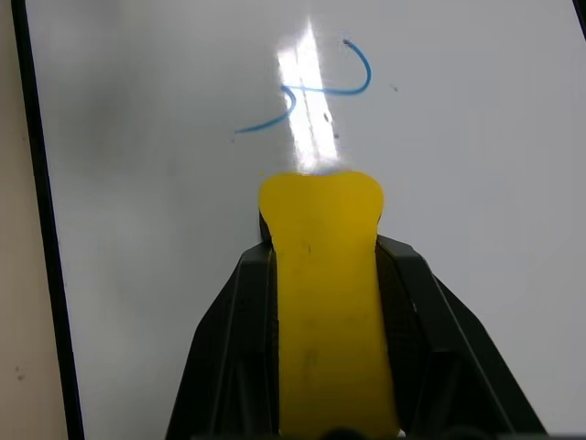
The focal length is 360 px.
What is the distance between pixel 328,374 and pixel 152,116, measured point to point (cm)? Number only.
9.9
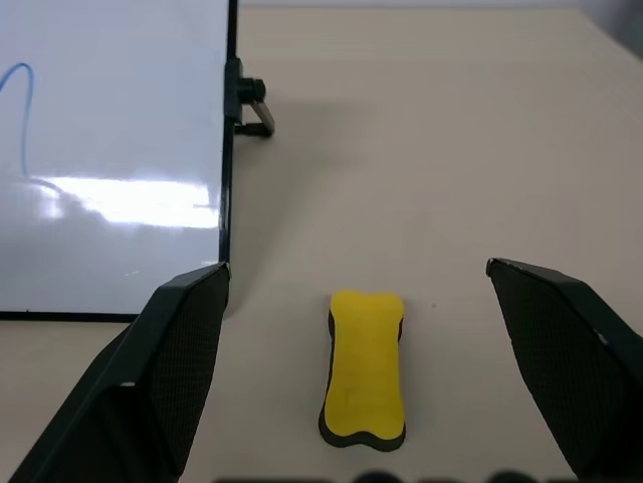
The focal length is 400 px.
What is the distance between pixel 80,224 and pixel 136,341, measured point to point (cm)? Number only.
16.9
